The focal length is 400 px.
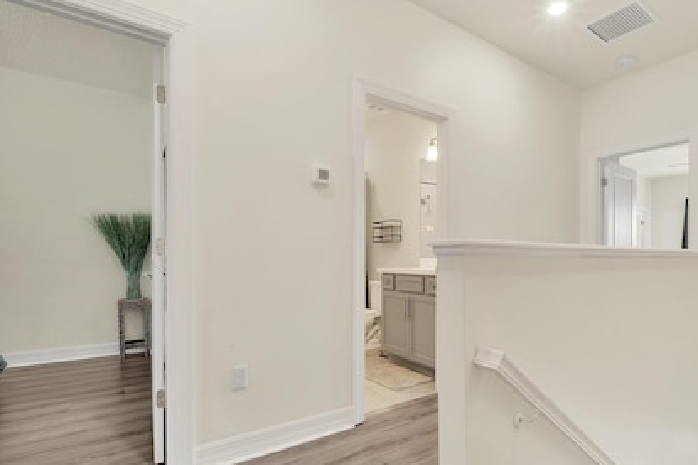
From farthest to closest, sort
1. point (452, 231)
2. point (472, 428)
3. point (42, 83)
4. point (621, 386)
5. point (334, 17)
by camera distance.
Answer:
1. point (42, 83)
2. point (452, 231)
3. point (334, 17)
4. point (621, 386)
5. point (472, 428)

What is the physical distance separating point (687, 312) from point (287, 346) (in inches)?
104

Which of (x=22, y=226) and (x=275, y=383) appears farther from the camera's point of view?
(x=22, y=226)

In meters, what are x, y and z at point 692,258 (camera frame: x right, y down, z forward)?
(2.42, 0.19, 2.48)

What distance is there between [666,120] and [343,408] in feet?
12.5

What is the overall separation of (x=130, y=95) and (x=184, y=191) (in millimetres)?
3375

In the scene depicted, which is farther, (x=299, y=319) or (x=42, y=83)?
(x=42, y=83)

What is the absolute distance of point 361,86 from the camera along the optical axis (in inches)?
102

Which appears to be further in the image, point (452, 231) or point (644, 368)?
point (452, 231)

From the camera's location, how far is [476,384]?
1.30 meters

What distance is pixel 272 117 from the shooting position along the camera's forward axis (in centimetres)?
228

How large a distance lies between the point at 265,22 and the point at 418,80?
1.11 m

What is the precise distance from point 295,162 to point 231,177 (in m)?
0.37

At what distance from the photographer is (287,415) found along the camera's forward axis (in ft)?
7.14

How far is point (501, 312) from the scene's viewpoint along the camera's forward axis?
4.61 feet

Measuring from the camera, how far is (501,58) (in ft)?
11.3

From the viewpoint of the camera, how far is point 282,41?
2.36 meters

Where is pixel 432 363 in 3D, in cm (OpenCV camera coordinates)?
(75, 115, 331)

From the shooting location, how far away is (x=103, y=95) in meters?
4.62

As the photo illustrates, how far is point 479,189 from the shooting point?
3.22m

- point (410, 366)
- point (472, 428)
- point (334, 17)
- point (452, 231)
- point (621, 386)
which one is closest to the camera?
point (472, 428)

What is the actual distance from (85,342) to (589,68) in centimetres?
566

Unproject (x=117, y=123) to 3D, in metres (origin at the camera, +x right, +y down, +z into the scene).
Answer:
(-2.38, -1.12, 4.67)
